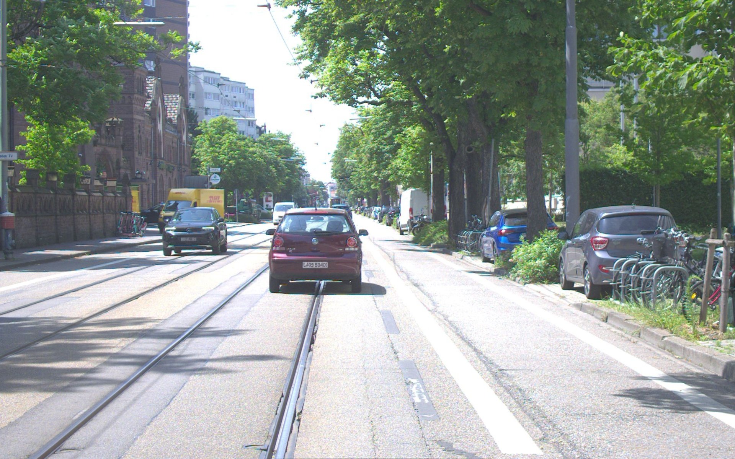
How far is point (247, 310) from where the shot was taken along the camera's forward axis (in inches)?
749

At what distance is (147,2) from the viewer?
51.0m

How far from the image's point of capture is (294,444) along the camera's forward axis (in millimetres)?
8346

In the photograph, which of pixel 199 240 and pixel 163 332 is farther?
pixel 199 240

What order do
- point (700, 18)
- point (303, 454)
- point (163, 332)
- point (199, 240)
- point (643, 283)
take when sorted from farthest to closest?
point (199, 240) → point (643, 283) → point (163, 332) → point (700, 18) → point (303, 454)

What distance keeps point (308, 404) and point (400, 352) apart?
3.49 m

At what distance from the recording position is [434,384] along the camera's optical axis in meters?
11.2

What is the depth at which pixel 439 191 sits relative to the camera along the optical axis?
70028mm

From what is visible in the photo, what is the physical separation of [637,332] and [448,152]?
42.8 metres

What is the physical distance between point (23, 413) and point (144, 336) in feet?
17.9

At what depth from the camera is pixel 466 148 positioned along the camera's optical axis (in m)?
51.0

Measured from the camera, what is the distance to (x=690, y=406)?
10.2 m

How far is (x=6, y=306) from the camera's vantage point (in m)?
20.3

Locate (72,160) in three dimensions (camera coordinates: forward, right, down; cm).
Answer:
(6069, -1353, -294)

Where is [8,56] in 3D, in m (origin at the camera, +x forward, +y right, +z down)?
(47.96, -13.05, -6.13)

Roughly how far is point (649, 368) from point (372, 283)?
12714 mm

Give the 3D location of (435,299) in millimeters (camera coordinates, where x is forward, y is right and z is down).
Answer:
(20807, 1119, 1175)

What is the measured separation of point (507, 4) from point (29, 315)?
17502mm

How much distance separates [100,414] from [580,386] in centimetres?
408

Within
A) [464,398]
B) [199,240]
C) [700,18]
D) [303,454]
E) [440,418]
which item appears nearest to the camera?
[303,454]

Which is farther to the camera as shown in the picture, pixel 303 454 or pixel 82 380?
pixel 82 380

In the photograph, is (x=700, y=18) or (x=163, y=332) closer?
(x=700, y=18)

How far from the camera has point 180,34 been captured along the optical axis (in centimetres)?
5054
